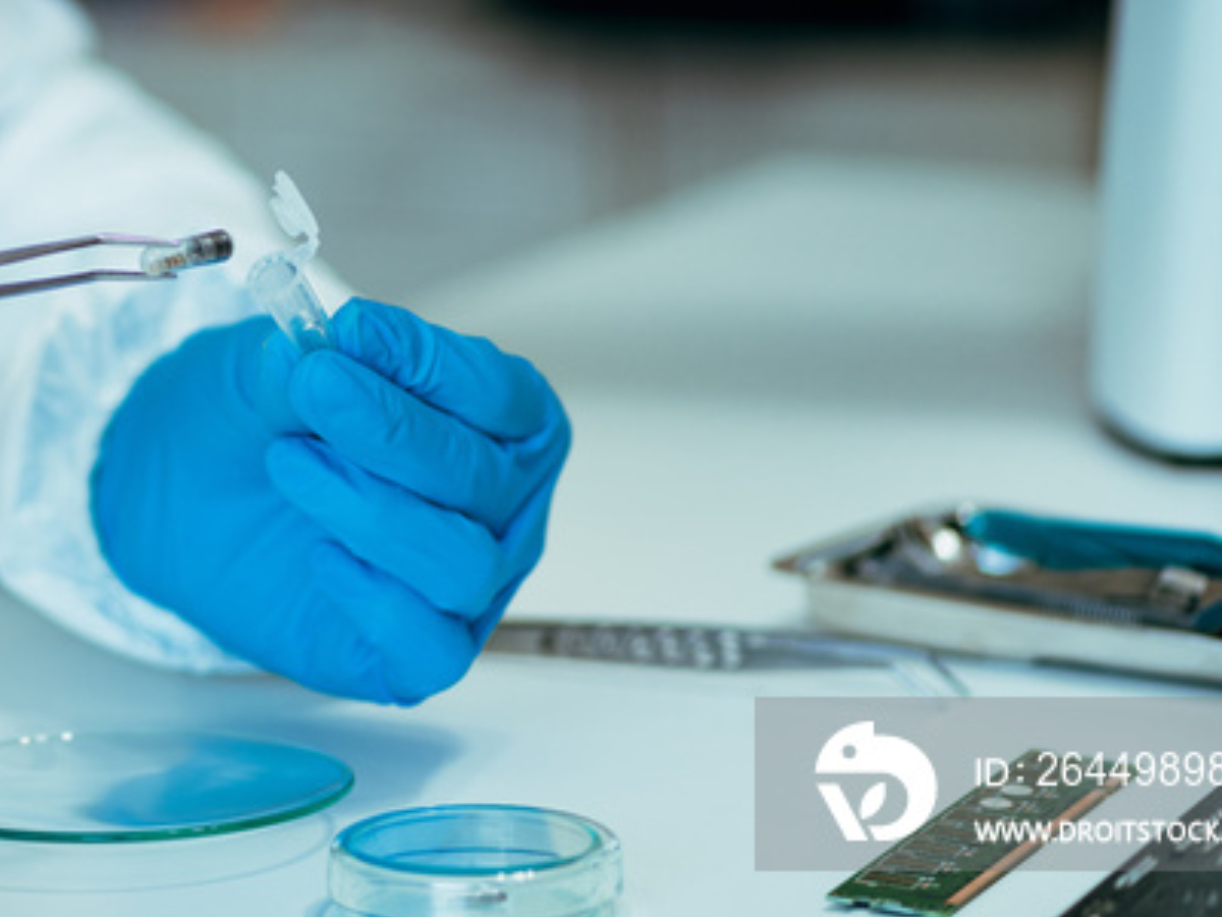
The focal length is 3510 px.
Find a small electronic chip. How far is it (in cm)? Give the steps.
Position in the image: (973, 842)
Edges: (838, 903), (1116, 780)
Apparent size = sqrt((1116 - 838)^2 + (903 - 780)^2) = 304 px
Actual size ≈ 5.4 cm
Depth = focal length * actual size / apparent size = 3510 * 5.4 / 304 = 62.3 cm
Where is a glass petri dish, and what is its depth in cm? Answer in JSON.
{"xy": [120, 787], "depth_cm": 66.1}
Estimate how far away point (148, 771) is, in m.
0.669
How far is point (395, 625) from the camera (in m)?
0.672
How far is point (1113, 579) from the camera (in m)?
0.732
